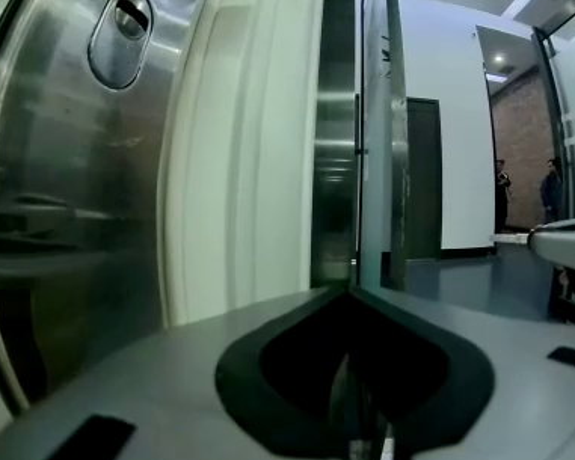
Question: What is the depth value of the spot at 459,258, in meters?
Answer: 2.66

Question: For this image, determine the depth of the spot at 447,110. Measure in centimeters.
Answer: 246

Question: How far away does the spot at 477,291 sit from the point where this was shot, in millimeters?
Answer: 1709

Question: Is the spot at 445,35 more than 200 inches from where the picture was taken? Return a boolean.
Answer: False

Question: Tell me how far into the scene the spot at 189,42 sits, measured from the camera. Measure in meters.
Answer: 0.09

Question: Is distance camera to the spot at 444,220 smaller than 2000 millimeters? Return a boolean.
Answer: False

